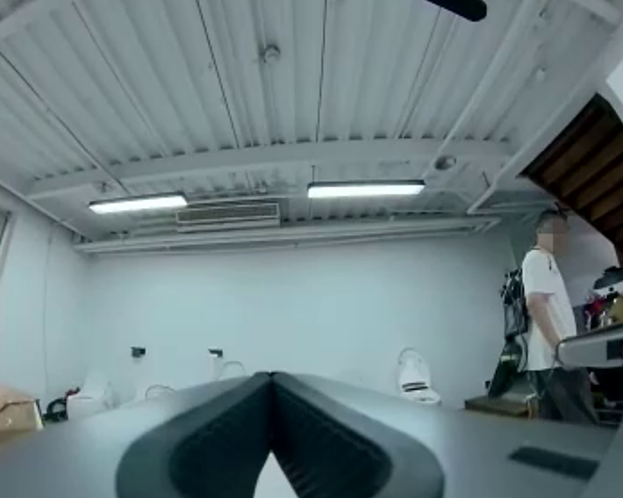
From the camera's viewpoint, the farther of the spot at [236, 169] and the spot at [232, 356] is the spot at [232, 356].
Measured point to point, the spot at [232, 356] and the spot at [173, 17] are 3.50 m apart.
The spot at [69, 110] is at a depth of 1.51 m.
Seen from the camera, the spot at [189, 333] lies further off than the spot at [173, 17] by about 2.17 m.
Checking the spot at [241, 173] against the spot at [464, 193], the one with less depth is the spot at [241, 173].
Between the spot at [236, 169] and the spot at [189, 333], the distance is 2.31 m.
